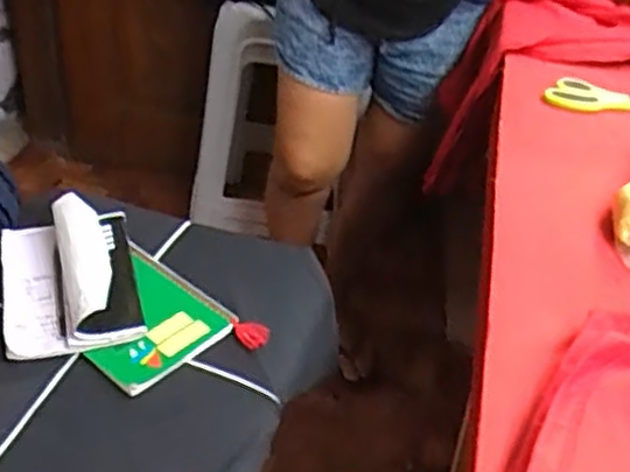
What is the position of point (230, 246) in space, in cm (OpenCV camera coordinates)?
(-10.5, 1.3, 97.1)

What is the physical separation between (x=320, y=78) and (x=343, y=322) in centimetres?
67.7

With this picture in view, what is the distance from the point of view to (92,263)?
83.7 cm

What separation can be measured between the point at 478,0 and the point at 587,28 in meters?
0.193

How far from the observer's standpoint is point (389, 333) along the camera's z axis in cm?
174.8

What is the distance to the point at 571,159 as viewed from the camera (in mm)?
845

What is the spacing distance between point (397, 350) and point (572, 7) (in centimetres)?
85.4

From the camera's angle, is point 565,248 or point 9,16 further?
point 9,16

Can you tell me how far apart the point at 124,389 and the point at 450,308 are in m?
1.046

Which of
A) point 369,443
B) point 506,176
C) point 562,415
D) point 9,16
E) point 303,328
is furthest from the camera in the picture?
point 9,16

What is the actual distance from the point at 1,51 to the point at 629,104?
6.043 feet

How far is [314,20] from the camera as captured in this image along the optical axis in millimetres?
1241

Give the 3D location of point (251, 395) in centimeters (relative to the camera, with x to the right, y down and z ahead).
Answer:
(-6.5, 16.2, 79.6)

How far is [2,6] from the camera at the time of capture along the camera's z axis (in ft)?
6.779

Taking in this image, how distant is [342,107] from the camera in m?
1.336

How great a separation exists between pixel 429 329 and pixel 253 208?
495 millimetres

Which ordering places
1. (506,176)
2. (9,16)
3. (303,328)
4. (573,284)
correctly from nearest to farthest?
(573,284) < (506,176) < (303,328) < (9,16)

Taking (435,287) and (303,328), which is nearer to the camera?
(303,328)

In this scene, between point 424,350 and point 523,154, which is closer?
point 523,154

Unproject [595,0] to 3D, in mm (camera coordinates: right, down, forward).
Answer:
(386, -324, 1103)

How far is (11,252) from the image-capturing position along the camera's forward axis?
882 millimetres

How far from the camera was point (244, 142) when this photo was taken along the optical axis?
7.014ft

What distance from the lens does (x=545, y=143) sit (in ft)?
2.866
